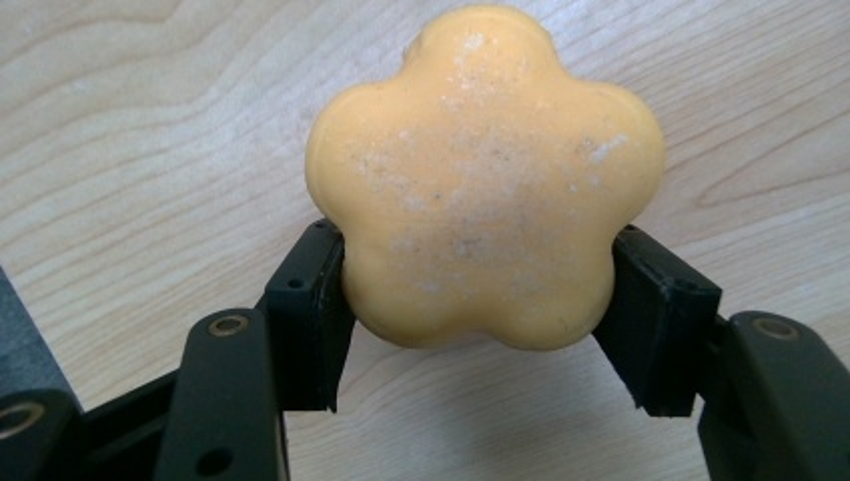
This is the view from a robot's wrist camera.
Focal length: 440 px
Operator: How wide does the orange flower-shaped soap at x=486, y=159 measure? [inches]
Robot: 2.4 inches
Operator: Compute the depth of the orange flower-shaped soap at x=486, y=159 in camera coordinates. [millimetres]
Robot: 75 millimetres
